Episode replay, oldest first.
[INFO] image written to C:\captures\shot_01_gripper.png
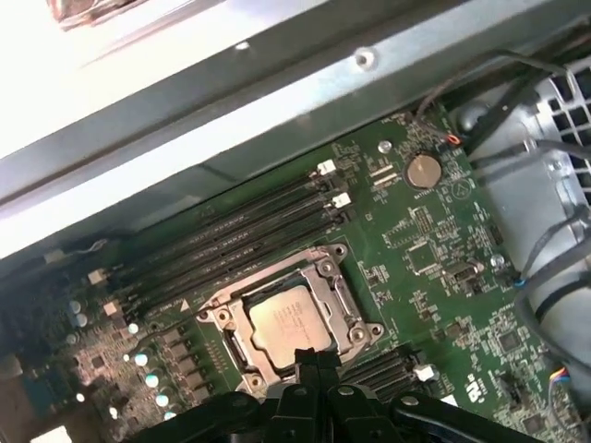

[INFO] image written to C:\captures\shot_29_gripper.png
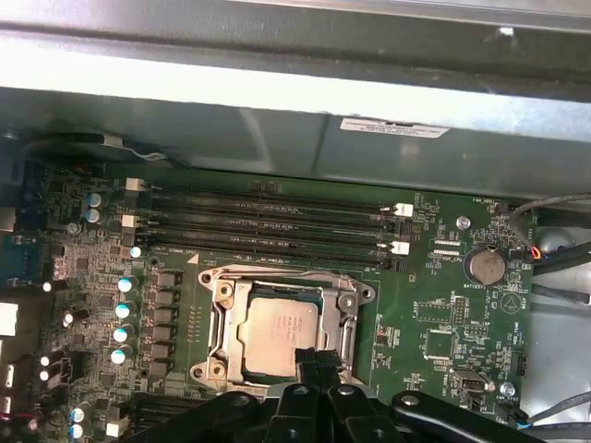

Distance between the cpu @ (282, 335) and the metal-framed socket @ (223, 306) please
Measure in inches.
1.5
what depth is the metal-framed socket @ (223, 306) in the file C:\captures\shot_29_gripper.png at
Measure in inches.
8.4
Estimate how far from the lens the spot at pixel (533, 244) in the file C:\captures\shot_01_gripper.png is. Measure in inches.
9.6
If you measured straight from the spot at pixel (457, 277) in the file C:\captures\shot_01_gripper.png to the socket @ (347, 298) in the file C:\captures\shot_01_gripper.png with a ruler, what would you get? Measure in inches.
2.6
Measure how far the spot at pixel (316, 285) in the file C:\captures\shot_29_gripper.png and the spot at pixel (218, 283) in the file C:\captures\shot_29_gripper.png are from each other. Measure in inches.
2.2
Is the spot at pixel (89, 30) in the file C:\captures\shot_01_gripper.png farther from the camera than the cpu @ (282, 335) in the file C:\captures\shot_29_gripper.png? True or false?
True.
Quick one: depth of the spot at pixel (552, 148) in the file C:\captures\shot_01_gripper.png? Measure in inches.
9.3
